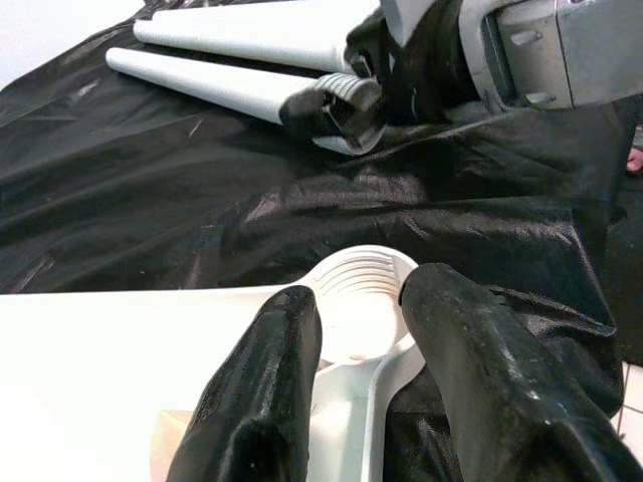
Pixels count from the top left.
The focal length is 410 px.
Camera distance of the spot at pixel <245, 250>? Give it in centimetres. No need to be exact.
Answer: ~23 cm
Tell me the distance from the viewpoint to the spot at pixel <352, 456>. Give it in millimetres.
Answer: ~149 mm
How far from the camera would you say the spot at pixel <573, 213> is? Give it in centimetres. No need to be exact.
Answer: ~19 cm
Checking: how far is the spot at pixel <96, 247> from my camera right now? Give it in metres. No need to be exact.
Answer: ~0.26 m
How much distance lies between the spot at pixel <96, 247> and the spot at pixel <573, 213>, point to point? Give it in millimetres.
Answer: ~277 mm
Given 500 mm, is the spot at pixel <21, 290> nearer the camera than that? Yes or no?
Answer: yes
